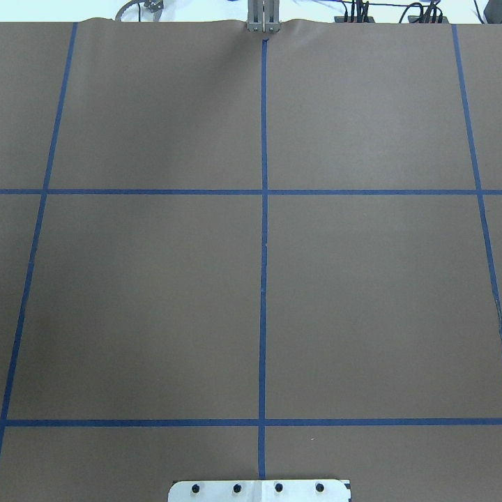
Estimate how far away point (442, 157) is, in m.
0.933
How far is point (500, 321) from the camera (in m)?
0.819
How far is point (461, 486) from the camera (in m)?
0.731
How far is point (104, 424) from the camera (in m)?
0.755
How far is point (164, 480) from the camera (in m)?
0.727
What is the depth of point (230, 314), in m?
0.818
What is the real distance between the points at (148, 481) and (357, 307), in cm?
42.0
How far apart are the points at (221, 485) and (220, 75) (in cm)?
75.4
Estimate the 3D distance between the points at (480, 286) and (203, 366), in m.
0.490
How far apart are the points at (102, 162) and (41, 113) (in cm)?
16.7
